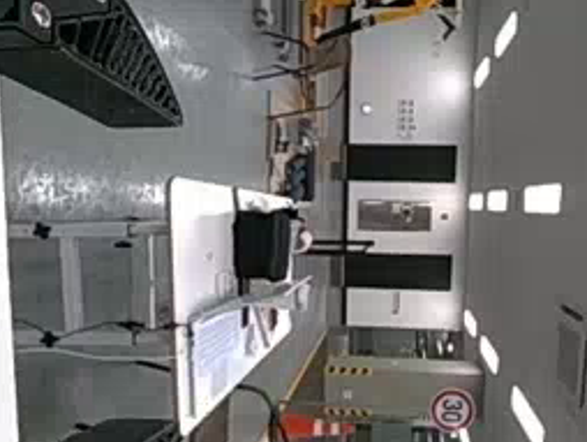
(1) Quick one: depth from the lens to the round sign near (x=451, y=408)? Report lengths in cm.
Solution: The round sign near (x=451, y=408) sits about 522.9 centimetres away.
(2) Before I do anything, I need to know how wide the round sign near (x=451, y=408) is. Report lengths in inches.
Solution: Looks like 17.2 inches.
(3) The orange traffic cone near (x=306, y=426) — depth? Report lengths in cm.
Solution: Its depth is about 490.2 centimetres.
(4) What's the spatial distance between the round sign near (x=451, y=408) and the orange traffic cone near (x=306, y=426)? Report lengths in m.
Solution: My estimate is 1.521 metres.
